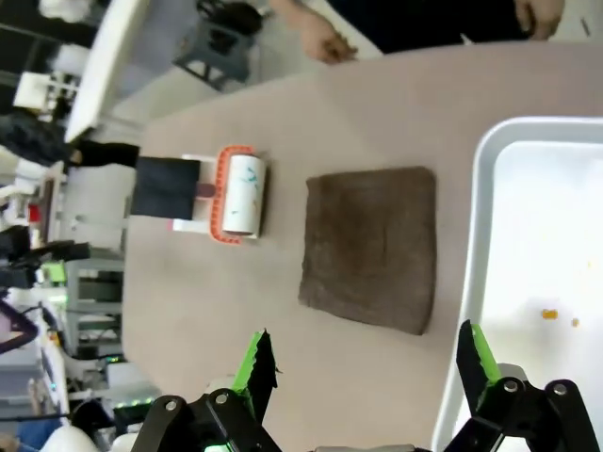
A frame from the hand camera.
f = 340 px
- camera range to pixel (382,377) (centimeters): 34
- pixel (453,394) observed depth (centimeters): 27
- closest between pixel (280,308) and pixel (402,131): pixel (402,131)
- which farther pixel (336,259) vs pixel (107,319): pixel (107,319)
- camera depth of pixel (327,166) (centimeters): 41
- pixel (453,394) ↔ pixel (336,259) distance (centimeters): 19
